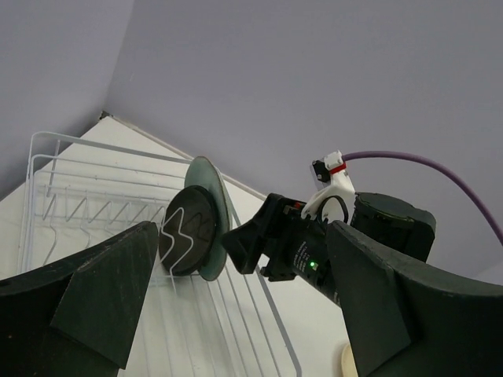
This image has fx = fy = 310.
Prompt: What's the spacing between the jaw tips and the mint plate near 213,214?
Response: 0.302 metres

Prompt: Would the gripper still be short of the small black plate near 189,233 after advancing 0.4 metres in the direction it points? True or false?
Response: false

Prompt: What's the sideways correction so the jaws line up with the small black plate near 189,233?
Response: left: 0.094 metres

